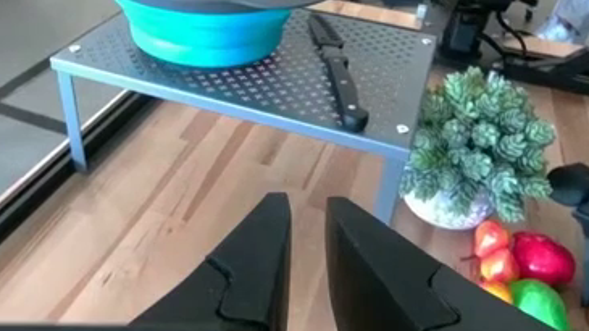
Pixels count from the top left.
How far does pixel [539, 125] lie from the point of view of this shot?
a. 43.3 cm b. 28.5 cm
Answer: a
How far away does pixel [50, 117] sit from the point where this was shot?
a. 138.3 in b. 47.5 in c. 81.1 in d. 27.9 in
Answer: c
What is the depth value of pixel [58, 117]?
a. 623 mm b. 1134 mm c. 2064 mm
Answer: c
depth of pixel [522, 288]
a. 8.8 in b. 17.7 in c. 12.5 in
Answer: b
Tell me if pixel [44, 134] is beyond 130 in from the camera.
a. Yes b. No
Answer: b
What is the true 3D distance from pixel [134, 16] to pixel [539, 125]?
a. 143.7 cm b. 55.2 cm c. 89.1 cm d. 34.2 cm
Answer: d
